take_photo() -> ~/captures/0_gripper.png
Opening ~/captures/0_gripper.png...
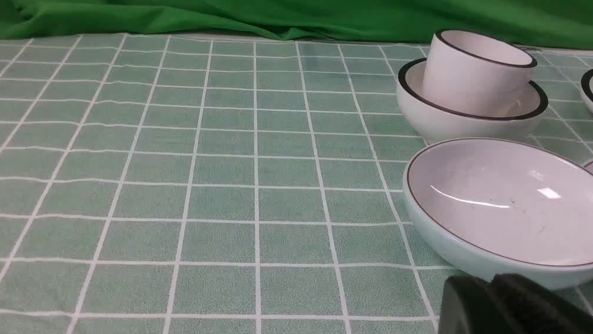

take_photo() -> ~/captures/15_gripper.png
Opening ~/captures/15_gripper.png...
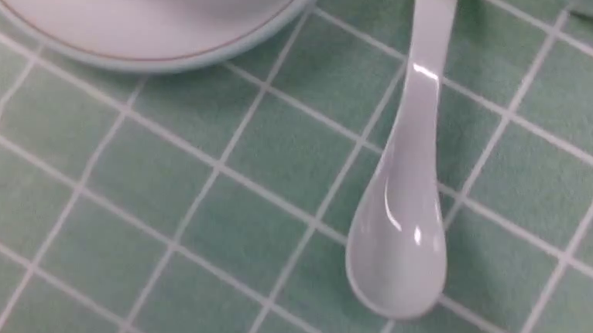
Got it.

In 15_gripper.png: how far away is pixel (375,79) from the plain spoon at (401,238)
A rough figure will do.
Roughly 7 centimetres.
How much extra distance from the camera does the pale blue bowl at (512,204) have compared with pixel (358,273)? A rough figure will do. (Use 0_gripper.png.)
It's 7 centimetres farther away.
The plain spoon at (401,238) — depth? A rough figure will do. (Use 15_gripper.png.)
Roughly 28 centimetres from the viewpoint.
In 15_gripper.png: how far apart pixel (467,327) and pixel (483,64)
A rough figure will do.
They're about 11 centimetres apart.
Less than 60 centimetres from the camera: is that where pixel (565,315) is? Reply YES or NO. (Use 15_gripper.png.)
YES
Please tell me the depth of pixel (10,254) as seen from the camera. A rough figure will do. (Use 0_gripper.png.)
I'd say 29 centimetres.
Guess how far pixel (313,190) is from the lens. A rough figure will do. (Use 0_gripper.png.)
About 37 centimetres from the camera.
